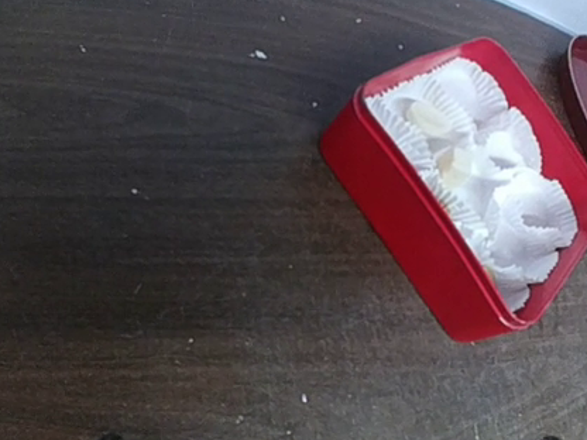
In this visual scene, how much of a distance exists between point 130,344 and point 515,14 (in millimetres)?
564

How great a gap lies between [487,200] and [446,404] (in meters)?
0.152

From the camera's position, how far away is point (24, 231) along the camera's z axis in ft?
0.761

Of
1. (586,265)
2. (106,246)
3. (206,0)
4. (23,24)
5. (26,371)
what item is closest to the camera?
(26,371)

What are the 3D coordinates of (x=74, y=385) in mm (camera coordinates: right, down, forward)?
(-112, 83, 214)

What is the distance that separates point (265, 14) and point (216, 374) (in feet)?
0.878

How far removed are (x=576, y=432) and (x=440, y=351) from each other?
160 mm

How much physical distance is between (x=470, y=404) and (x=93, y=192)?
10.83 inches

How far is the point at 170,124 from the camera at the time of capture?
28.7 centimetres

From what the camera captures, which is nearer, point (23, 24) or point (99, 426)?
point (99, 426)

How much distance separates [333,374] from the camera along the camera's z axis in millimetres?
267

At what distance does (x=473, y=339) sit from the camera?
29.3 cm

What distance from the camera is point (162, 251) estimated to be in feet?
0.845

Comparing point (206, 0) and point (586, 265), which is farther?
point (586, 265)

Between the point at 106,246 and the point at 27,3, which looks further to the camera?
the point at 27,3

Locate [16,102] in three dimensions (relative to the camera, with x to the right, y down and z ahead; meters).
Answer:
(-0.171, -0.072, 0.254)

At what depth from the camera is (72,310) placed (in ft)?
0.748

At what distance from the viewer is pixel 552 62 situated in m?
0.509

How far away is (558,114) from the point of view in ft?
1.525

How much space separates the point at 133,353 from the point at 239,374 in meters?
0.058

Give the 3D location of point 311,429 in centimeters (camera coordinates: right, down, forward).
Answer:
(0.9, 11.8, 24.9)

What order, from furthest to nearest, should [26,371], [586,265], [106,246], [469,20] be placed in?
1. [469,20]
2. [586,265]
3. [106,246]
4. [26,371]

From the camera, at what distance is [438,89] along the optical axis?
356 mm
